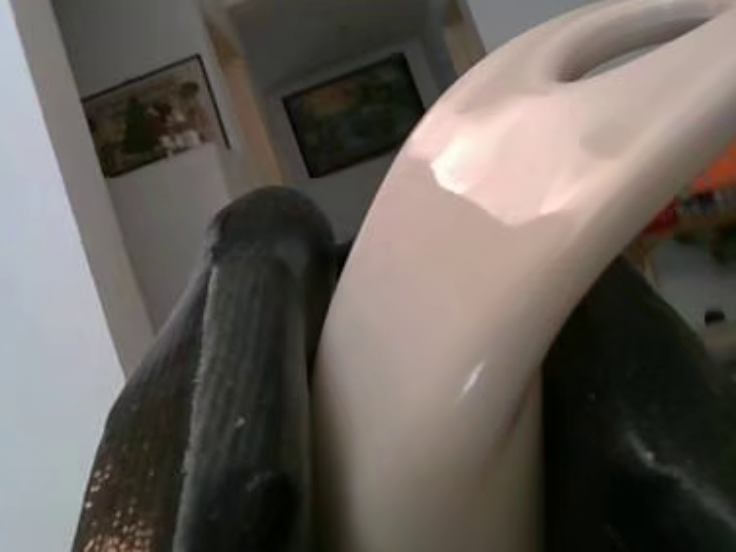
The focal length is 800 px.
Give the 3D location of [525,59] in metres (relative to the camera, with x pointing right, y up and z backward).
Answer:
(0.014, 0.019, -0.071)

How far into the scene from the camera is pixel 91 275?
94.8 centimetres

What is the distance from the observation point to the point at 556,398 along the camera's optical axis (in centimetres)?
6.5

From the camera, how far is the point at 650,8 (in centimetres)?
7.5

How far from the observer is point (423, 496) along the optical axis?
6.1 cm

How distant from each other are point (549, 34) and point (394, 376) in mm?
35

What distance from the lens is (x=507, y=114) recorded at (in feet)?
0.217

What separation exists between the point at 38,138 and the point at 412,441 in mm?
972

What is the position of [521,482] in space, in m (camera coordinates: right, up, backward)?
(0.011, -0.016, -0.064)

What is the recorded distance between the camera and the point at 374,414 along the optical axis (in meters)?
0.062

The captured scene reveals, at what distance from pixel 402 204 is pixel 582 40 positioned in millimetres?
23

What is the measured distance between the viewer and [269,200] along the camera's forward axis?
7.9cm

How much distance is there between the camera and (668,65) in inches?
2.56

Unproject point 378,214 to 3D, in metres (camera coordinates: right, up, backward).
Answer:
(0.001, 0.005, -0.068)

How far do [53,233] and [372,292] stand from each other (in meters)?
0.958

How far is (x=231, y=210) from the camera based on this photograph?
0.266ft
